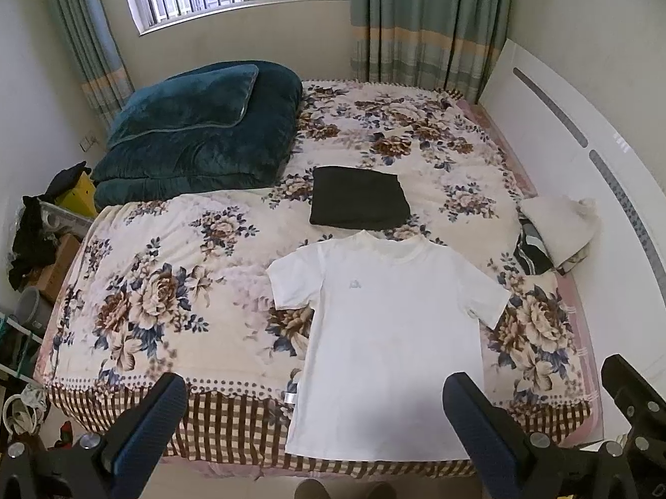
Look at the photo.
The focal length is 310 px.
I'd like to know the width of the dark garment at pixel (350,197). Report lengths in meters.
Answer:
0.367
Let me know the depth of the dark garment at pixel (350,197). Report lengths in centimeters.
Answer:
113.6
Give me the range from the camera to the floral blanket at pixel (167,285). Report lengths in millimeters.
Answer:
1015
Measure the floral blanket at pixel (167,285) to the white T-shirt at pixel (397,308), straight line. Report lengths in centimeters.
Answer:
79.5
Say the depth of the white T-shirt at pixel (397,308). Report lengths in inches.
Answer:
37.0
